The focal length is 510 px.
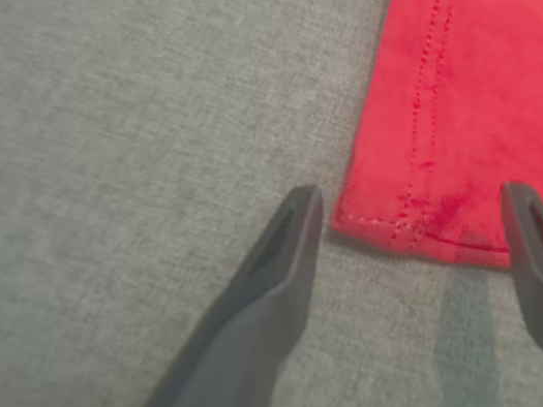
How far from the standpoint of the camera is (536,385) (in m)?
0.098

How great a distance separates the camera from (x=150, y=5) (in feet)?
0.446

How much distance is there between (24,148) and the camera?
119 millimetres

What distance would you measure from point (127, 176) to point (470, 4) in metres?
0.101

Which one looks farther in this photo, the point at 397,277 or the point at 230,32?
the point at 230,32

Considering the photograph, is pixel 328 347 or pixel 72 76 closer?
pixel 328 347

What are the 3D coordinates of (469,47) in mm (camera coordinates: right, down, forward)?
(53, -43, 129)

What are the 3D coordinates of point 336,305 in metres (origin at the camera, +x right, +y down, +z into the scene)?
(0.013, 0.021, 0.106)

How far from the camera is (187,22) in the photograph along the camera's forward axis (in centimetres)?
13.4

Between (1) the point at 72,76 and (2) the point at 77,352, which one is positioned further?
(1) the point at 72,76

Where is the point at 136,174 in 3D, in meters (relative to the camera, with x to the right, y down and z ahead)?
(-0.027, -0.006, 0.117)

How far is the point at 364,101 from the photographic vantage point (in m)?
0.124

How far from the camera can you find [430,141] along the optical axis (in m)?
0.118

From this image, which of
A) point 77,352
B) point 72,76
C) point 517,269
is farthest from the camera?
point 72,76

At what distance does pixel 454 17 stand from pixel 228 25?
6.2 centimetres

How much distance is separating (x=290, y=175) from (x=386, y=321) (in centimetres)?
3.8

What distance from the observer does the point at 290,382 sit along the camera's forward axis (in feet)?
0.333

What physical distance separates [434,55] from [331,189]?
49 millimetres

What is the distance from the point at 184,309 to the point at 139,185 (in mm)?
28

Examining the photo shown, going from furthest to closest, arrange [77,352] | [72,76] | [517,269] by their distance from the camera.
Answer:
[72,76]
[77,352]
[517,269]

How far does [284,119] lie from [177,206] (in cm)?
3.1

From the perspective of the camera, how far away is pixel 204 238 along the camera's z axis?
0.366 feet

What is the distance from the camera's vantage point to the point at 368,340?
0.339 ft
